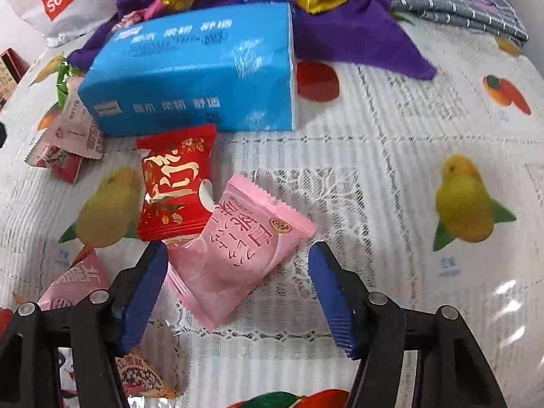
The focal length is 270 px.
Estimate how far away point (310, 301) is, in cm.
11.8
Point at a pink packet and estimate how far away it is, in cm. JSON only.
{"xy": [245, 249], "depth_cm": 12.0}
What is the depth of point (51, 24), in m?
0.328
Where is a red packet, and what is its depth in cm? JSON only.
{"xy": [177, 186], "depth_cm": 14.6}
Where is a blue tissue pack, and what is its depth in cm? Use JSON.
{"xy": [197, 69], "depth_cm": 14.2}
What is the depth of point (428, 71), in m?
0.173
